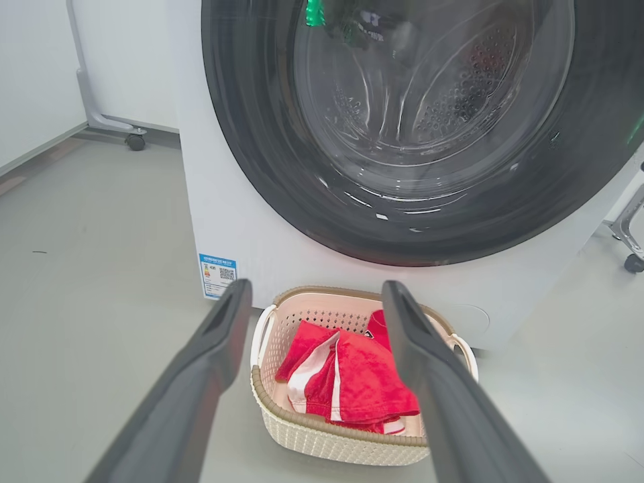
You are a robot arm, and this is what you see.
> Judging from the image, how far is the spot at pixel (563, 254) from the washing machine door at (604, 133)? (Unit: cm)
16.2 cm
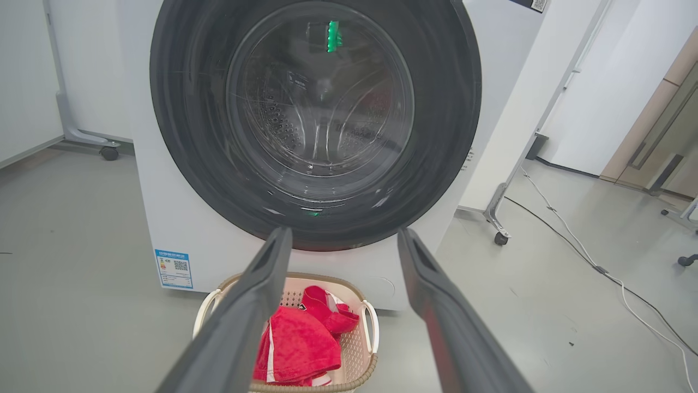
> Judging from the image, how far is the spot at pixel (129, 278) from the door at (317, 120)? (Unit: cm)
49.5 cm
